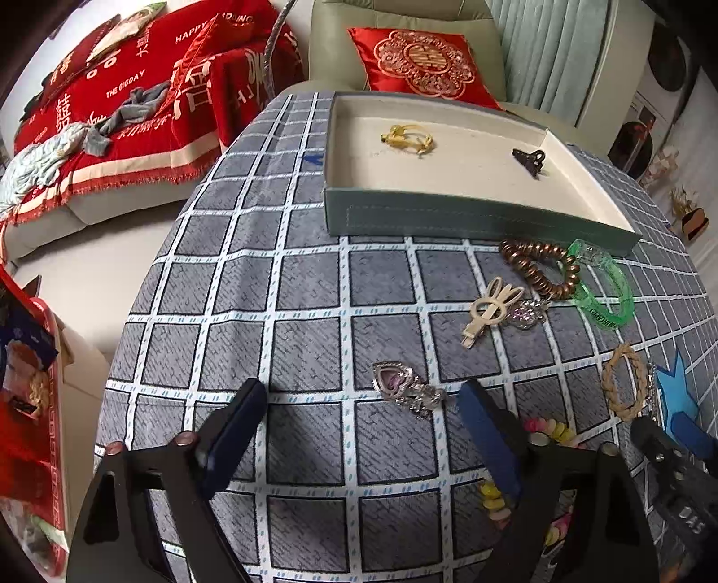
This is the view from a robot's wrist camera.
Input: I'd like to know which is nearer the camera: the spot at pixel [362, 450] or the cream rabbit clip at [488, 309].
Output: the spot at pixel [362, 450]
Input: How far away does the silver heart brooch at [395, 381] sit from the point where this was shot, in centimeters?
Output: approx. 12 centimeters
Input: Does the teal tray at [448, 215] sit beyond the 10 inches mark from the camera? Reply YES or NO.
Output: NO
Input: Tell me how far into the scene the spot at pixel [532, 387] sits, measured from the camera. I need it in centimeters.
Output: approx. 12 centimeters
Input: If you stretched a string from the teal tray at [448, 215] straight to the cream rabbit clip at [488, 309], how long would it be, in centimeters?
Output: approx. 6 centimeters
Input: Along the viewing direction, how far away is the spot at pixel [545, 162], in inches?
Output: approx. 10 inches
